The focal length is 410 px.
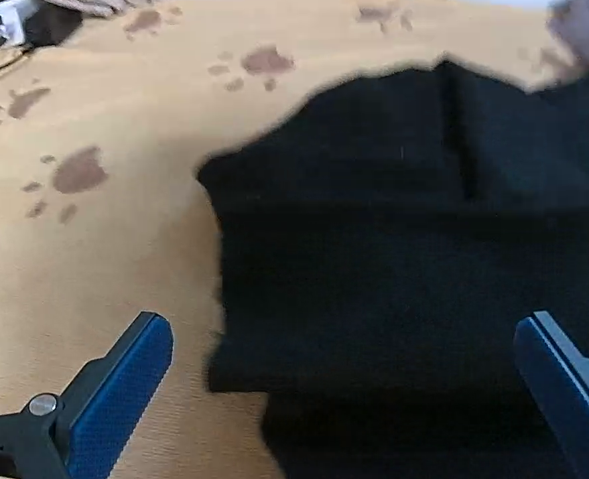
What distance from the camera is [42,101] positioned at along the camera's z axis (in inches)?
11.23

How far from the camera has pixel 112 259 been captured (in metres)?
0.19

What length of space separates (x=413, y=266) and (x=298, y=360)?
53mm

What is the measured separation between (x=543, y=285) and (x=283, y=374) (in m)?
0.10

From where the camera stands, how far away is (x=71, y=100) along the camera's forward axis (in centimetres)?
28.0

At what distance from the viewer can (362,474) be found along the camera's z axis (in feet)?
0.38

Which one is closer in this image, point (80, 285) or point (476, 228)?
point (476, 228)

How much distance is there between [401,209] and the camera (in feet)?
0.51

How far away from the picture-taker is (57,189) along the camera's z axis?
22.0 cm

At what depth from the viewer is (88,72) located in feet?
1.00

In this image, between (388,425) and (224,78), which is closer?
(388,425)

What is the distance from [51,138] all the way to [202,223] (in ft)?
0.50

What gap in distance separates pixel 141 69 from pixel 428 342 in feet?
0.96

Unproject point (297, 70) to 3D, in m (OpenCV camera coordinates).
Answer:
(0.000, -0.122, 0.280)

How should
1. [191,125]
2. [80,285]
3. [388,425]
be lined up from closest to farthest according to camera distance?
[388,425], [80,285], [191,125]

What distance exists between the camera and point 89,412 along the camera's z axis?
72mm

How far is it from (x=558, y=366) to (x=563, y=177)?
0.13 m

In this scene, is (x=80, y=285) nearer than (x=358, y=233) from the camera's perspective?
No

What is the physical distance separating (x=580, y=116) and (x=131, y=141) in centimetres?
28.0

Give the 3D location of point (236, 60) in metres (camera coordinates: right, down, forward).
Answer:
(-0.048, -0.136, 0.294)

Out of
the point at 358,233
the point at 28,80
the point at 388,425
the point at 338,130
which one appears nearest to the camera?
the point at 388,425

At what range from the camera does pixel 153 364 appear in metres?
0.10

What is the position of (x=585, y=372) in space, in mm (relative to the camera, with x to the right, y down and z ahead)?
(62, 31, 70)
